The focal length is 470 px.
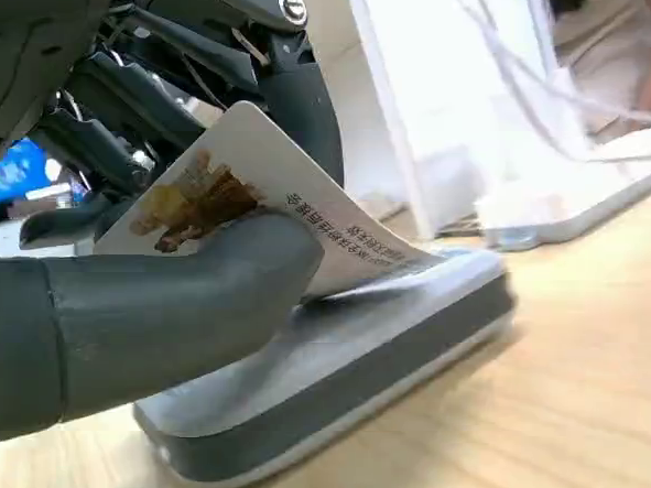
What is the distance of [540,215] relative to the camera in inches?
9.38

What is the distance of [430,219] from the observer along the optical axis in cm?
30.8

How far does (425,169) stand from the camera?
308 mm

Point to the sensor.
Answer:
(339, 358)

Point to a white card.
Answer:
(272, 193)

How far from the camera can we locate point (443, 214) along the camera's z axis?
313 millimetres
